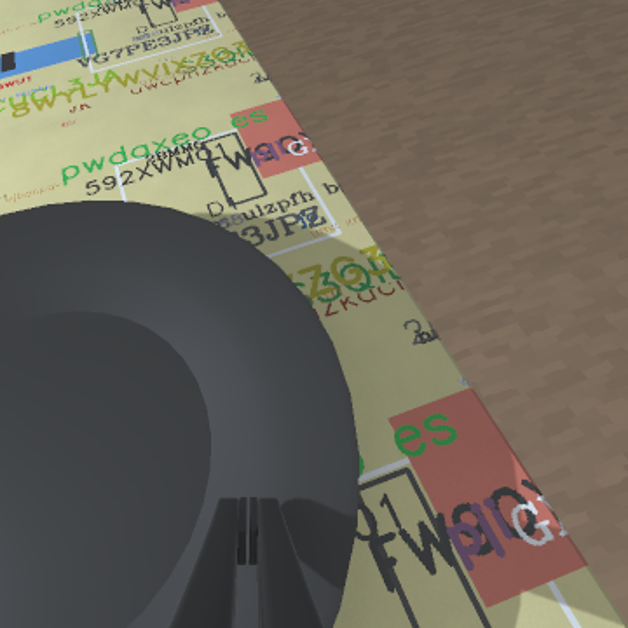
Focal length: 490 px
Query: Is the gripper to the left of the plate @ <32, 433> in the image?
Result: no
Query: In the direction the gripper is pointing, how far off is the plate @ <32, 433>, in centimeters?
Result: ~3.9cm
Query: Please give the three-axis offset from the jaws to point <417, 337>. (in centimeters)
Result: right 6.5cm, up 4.4cm, forward 4.9cm
Query: Homework: given the wrist camera view, must the robot's hand move up or down to point directly at the plate @ <32, 433>?
Result: up
Query: In the camera's picture, would you move the gripper up or down to point at point <13, 119>?
Result: up
Query: How far laterally do the gripper fingers have to travel to be aligned with point <13, 119>, in centimeters?
Result: left 14.5cm
